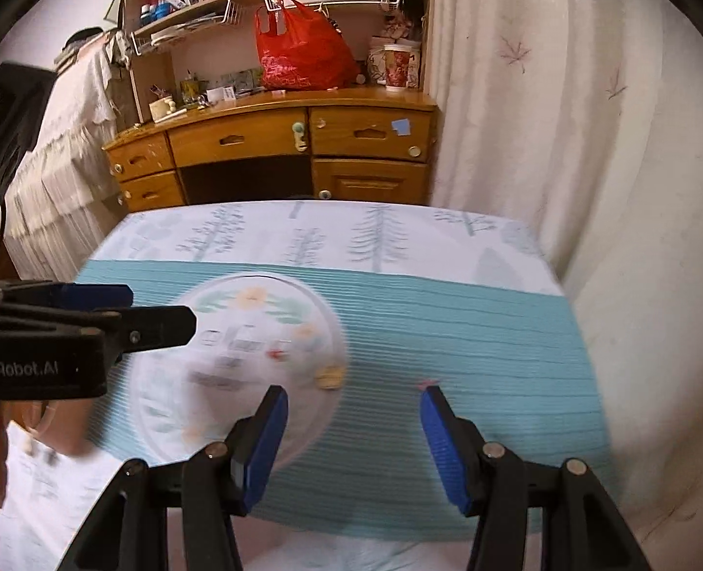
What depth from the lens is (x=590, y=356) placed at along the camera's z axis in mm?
216

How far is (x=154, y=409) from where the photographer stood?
0.622 feet

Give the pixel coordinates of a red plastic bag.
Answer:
(303, 47)

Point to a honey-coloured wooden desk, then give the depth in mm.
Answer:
[274,144], 799 mm

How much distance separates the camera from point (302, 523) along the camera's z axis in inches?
5.48

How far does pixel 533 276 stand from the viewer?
29.4cm

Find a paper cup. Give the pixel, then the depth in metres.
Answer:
(398, 67), 0.755 metres

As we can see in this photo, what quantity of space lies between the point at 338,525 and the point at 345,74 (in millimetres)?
1107

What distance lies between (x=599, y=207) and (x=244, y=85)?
4.645 feet

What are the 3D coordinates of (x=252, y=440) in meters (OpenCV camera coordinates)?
(-0.030, 0.046, 0.077)

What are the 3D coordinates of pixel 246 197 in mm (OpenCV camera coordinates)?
(-469, -405, 1247)

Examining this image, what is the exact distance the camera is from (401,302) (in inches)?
10.53

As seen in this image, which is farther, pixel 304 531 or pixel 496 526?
pixel 304 531

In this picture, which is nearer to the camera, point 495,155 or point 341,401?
point 341,401

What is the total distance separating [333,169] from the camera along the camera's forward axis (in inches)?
33.21

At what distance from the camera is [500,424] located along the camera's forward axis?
182 millimetres

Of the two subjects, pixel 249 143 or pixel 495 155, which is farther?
pixel 249 143

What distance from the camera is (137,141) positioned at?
0.765 meters

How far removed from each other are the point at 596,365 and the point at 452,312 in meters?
0.159

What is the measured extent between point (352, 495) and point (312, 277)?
0.655 feet
